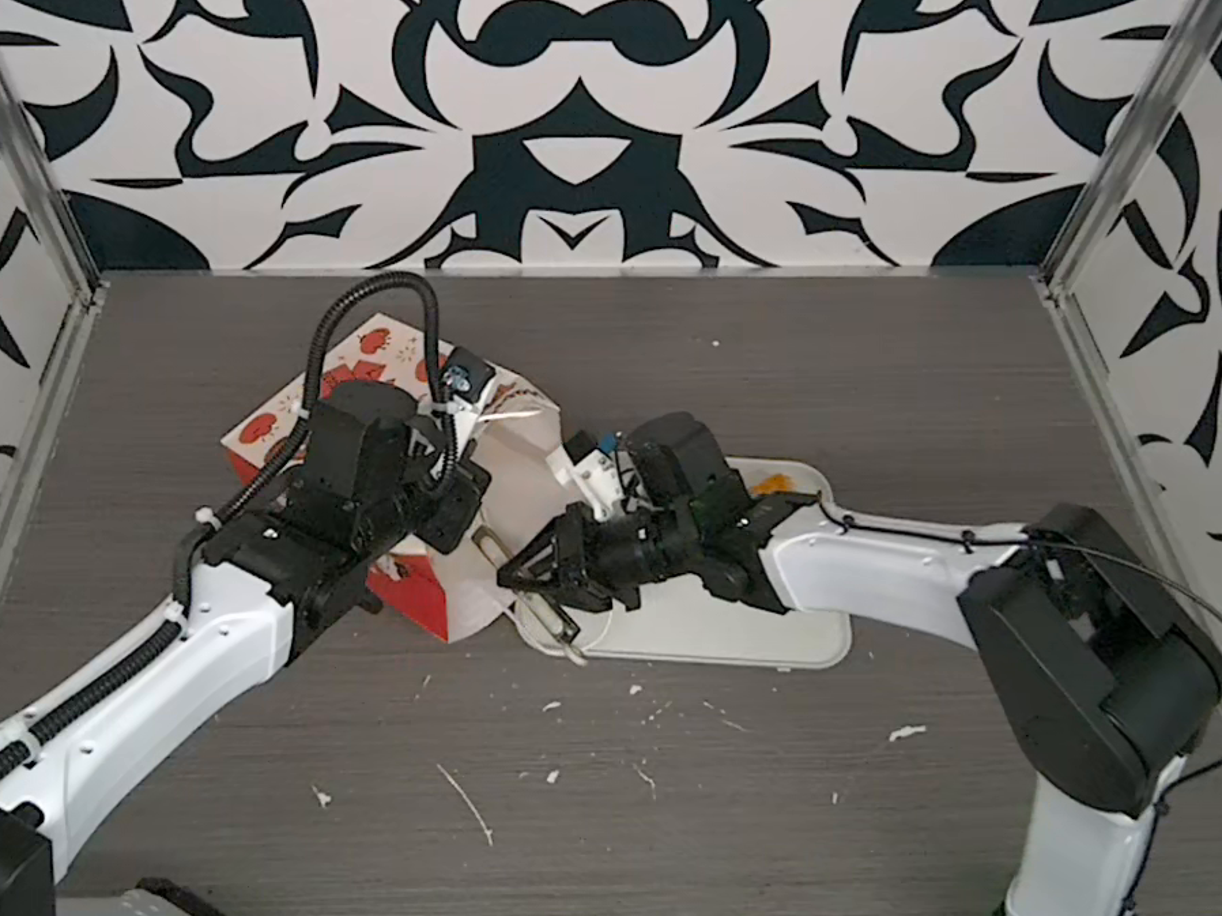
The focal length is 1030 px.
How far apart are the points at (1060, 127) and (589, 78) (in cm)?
52.7
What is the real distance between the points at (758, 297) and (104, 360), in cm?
78.2
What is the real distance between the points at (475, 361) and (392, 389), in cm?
8.3
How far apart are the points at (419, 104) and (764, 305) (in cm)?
48.1
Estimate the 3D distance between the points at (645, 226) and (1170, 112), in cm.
55.9
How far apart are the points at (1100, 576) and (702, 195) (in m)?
0.76
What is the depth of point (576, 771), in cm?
86.3
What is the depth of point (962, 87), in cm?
109.5
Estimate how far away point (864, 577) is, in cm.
62.0
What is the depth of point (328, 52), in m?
1.06
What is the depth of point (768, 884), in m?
0.81
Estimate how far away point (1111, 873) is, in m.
0.57
